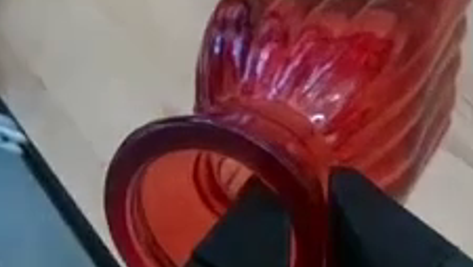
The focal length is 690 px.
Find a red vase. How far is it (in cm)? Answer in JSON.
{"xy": [337, 26], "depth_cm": 12.9}
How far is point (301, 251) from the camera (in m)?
0.094
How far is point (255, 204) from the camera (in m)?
0.090
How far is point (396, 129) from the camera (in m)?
0.131
